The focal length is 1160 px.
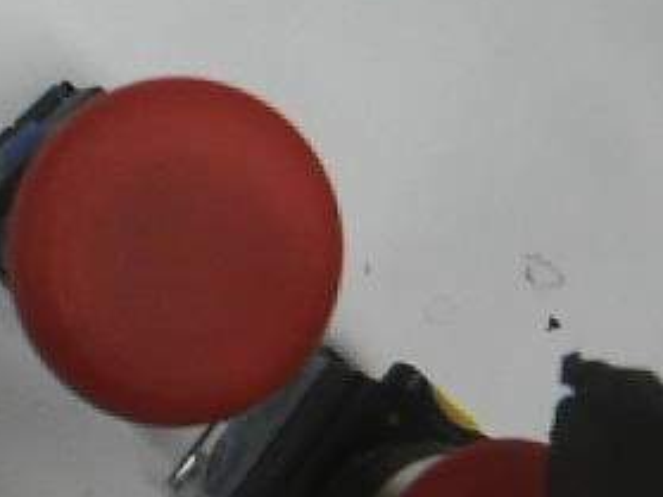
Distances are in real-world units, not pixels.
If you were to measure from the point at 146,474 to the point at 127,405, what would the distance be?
8.1 cm

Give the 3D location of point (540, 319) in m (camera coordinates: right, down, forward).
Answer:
(0.041, 0.014, 0.237)

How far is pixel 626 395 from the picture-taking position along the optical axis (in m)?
0.110

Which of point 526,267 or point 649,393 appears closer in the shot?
point 649,393

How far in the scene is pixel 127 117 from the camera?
12.6 cm

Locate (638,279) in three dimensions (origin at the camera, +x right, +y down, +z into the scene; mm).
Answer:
(62, 6, 246)

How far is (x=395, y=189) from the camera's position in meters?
0.223

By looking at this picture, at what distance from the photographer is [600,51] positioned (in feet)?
0.787

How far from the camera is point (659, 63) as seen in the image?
24.6cm

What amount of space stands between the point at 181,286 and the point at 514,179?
119 millimetres

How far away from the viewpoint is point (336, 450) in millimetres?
182

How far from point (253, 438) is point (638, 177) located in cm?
10.4

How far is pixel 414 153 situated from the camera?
8.82 inches

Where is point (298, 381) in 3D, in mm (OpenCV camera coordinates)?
(-5, 21, 188)

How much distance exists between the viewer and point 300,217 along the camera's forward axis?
0.440 ft

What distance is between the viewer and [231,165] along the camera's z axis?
0.130m

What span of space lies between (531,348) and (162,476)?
78mm

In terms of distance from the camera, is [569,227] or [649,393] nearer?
[649,393]

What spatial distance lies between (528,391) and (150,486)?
0.078 meters

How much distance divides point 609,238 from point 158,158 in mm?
138
